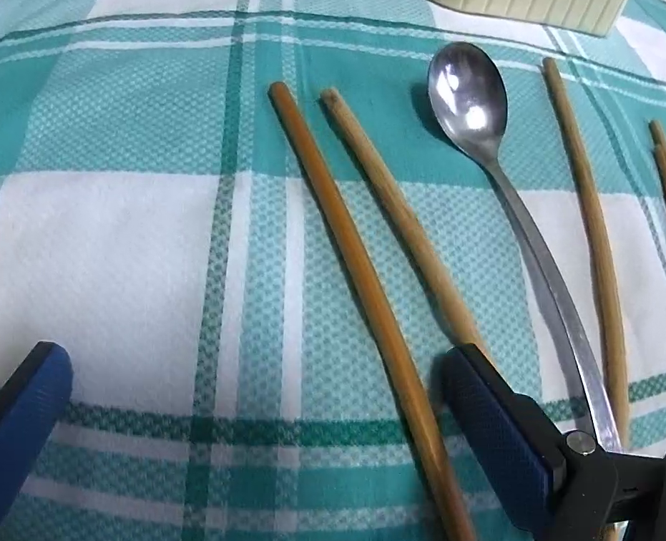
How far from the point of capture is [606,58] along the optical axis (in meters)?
0.209

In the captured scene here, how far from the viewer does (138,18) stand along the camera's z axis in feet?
0.533

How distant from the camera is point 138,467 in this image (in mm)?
92

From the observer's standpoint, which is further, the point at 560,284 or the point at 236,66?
the point at 236,66

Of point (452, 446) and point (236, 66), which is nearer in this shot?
point (452, 446)

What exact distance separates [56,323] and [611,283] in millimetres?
174

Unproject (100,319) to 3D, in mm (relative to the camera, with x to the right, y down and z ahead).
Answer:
(-61, 14, 106)

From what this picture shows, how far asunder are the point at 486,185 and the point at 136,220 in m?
0.115

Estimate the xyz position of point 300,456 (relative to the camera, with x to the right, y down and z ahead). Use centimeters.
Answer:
(-0.6, 4.5, 10.1)

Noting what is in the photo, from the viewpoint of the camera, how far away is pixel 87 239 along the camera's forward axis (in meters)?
0.115

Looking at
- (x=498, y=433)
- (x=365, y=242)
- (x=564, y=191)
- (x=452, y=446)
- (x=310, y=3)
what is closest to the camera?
(x=498, y=433)

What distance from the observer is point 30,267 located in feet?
0.353

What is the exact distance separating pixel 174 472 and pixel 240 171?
0.090m

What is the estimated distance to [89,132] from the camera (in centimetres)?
13.1

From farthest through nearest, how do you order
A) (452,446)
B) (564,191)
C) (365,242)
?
(564,191), (365,242), (452,446)

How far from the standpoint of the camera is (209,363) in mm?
107

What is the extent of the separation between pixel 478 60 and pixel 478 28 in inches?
2.75

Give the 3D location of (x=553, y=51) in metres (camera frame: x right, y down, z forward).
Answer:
(0.124, -0.110, 0.195)

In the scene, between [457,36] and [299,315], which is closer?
[299,315]

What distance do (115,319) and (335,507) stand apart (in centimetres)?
7.4

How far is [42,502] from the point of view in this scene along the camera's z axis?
0.082 meters

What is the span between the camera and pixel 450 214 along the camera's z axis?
0.451 feet

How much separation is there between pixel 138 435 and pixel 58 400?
0.022m
